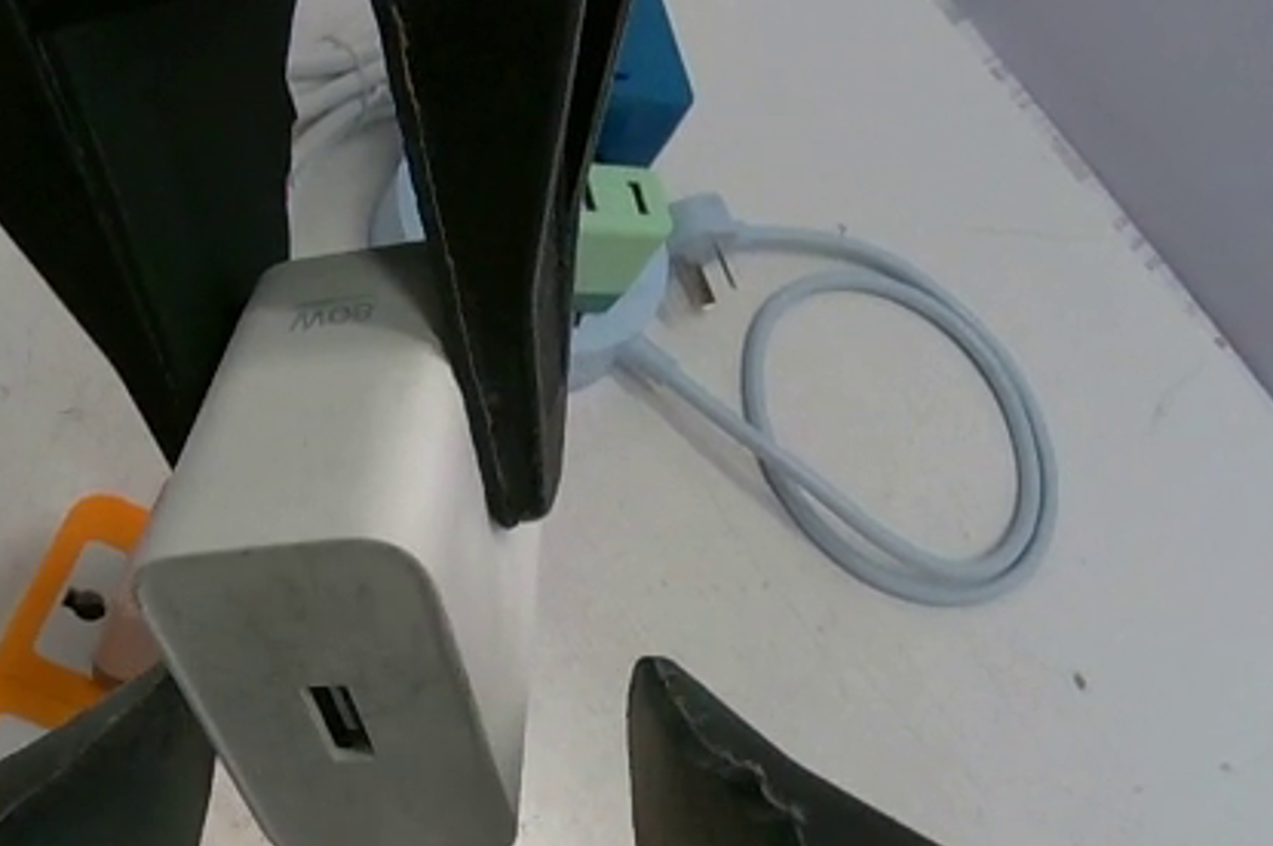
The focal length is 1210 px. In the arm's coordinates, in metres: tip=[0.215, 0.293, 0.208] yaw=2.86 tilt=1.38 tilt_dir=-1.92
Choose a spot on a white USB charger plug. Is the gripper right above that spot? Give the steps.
White USB charger plug: pixel (335, 596)
Spot straight below the gripper: (419, 685)
Error right in the image ≈ -0.019 m
Error up in the image ≈ -0.006 m (measured in the arm's xy plane; from this camera angle, the point appears above the landing spot)
Image right, in the arm's axes = (cos(yaw), sin(yaw)) = (cos(2.86), sin(2.86)) = (-0.961, 0.278)
Image up, in the arm's axes = (-sin(yaw), cos(yaw)) = (-0.278, -0.961)
Move = error right × image right + error up × image up = -0.019 × (-0.961, 0.278) + (-0.006) × (-0.278, -0.961) = (0.020, 0.000) m
Goal = tip + move = (0.215, 0.293) + (0.020, 0.000) = (0.235, 0.293) m
Distance to move = √(0.020² + 0.000²) = 0.02000 m
Lined up (within 0.02 m)? 0.02000 ≥ 0.02, so no
